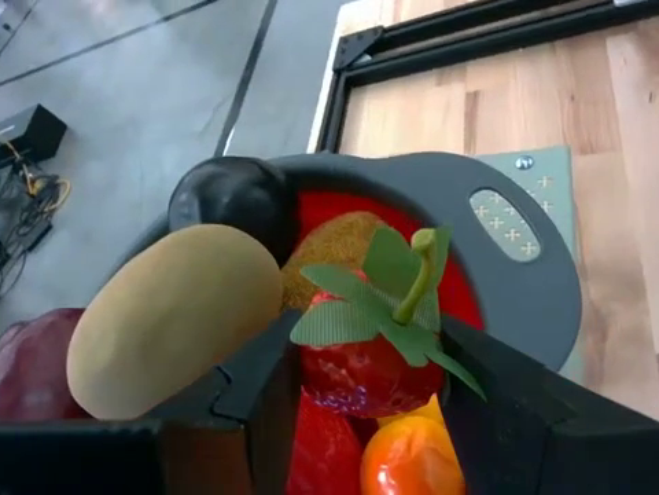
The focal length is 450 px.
Prompt: Tell me the distance from the viewpoint to the spot at (76,153). (Unit: m)
Response: 2.684 metres

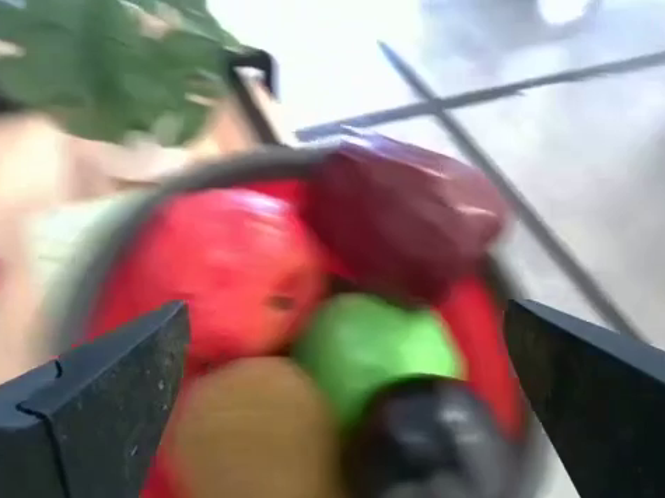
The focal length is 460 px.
Prompt: Tell me the distance from the viewpoint to the spot at (627,119). (Unit: m)
Response: 2.207 metres

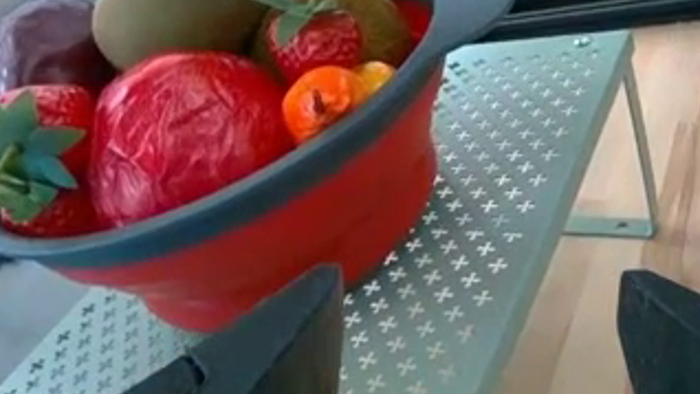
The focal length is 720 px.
Prompt: Tell me the distance from the viewpoint to the spot at (51,192). (Unit: m)
Response: 0.235 metres

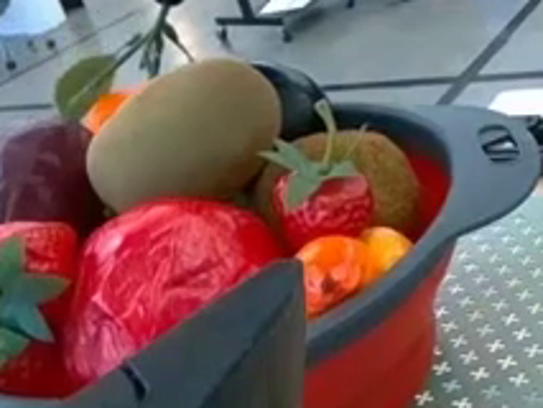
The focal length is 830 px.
Prompt: Tell me the distance from the viewpoint to the spot at (36,47). (Unit: m)
Response: 5.077 metres

